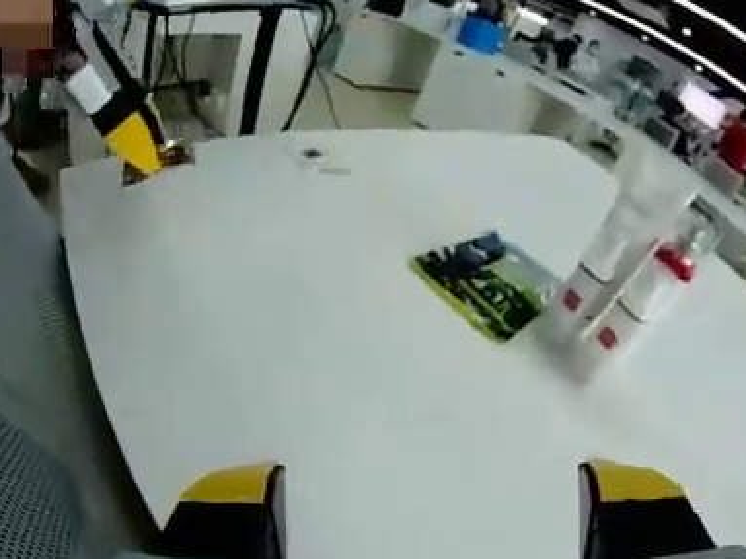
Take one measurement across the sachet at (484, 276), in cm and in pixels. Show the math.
Real size ~ 11.4 cm
Endpoints: (449, 246), (533, 318)
Size in the image = sqrt((533 - 449)**2 + (318 - 246)**2) = 111 px
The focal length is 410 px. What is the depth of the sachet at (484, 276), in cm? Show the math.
Distance from the camera = focal length * real size / size in the image = 410 * 11.4 / 111 = 42.1 cm
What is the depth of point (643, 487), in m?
0.08
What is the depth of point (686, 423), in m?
0.36
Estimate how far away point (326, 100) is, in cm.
288.6
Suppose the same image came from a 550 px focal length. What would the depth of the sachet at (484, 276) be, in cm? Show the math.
Distance from the camera = focal length * real size / size in the image = 550 * 11.4 / 111 = 56.5 cm
